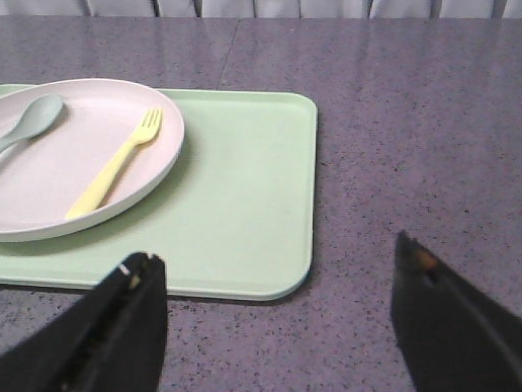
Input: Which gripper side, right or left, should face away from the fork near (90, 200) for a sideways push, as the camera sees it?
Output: right
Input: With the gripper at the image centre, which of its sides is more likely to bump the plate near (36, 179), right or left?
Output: left
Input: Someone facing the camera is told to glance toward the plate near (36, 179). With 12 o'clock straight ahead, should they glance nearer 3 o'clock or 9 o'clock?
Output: 3 o'clock
